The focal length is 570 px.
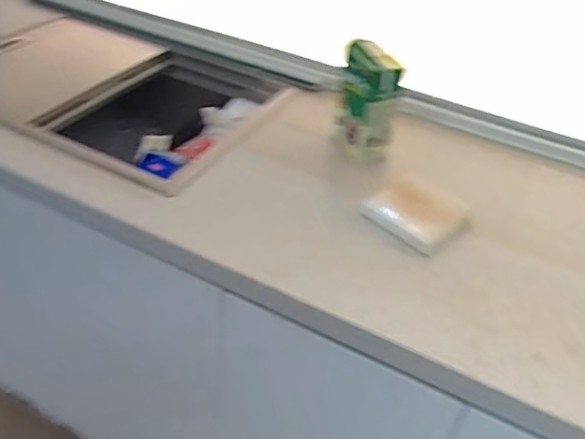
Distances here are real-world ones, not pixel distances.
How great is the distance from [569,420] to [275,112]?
26.78 inches

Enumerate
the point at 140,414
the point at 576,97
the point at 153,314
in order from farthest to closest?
the point at 576,97, the point at 140,414, the point at 153,314

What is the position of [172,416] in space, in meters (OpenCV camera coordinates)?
(-0.224, 0.367, 1.064)

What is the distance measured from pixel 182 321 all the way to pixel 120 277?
125 mm

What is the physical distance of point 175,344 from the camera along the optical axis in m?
0.97

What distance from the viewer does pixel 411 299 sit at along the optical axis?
27.91 inches

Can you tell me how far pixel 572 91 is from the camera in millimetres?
1733

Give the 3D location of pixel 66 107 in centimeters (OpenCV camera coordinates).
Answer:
(-42.4, -21.1, 105.3)

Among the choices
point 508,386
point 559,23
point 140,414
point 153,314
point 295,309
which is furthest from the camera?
point 559,23

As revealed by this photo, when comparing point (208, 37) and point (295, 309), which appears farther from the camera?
point (208, 37)

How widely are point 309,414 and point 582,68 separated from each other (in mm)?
1298

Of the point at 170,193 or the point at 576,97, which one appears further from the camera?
the point at 576,97

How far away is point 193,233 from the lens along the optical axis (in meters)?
0.78

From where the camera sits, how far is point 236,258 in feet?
2.45

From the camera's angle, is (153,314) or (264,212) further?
(153,314)

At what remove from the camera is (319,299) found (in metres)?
0.71

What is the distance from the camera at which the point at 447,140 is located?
93.8 cm

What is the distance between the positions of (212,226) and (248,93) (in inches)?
19.80

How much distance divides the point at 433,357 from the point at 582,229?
1.208 feet

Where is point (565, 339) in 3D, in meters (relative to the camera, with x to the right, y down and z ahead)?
(0.328, 0.144, 0.689)

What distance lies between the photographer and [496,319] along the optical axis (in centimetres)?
69.0

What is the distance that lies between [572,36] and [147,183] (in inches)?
55.01

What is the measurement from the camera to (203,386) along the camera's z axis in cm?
102.0
